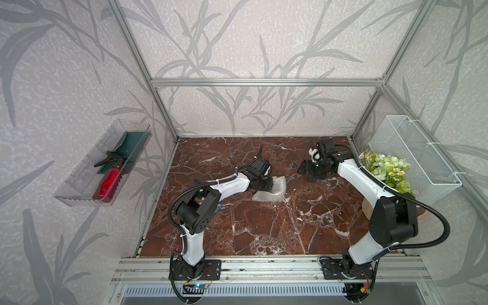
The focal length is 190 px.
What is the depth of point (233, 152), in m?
1.153
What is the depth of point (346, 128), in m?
1.230
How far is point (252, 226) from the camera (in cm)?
86.7
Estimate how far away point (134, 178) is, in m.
0.877
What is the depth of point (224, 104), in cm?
109.0
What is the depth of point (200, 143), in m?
1.198
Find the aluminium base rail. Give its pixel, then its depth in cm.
(150, 270), 76.5 cm
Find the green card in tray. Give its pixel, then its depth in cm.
(135, 143), 69.6 cm
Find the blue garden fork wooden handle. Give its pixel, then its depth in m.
(221, 204), 0.923 m
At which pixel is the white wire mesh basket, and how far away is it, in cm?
(428, 178), 60.3 cm
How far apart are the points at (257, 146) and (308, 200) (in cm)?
45.1
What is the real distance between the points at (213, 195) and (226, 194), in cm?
8.1
